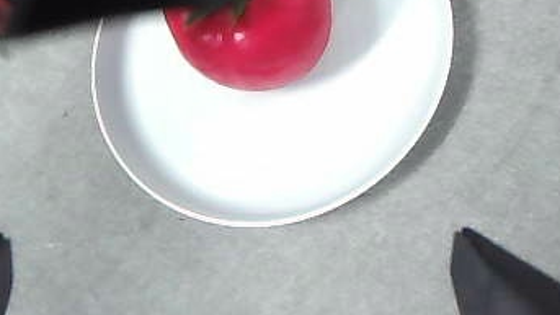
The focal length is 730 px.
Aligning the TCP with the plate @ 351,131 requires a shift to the right.
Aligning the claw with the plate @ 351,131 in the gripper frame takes 5.7 cm right and 7.9 cm down.
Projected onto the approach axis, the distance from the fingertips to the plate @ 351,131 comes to 21.4 cm.
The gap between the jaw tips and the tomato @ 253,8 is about 20.3 cm.
